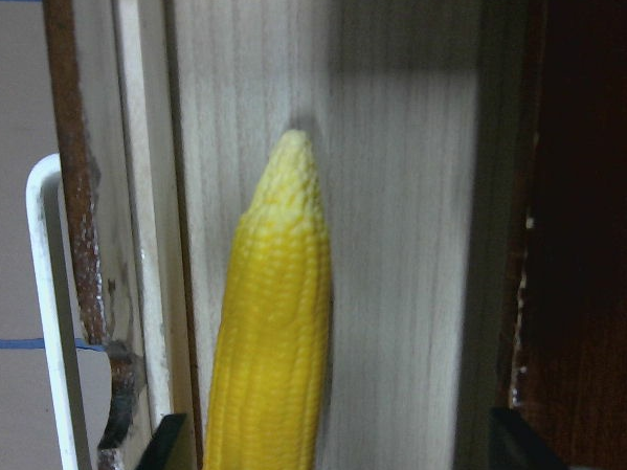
Please check if the fingers are aligned to the corn located at x=274, y=341 within 2 inches. Answer yes or no.
Answer: Yes.
How far does the corn located at x=274, y=341 lie from the point of view of this shot?
Answer: ~8 inches.
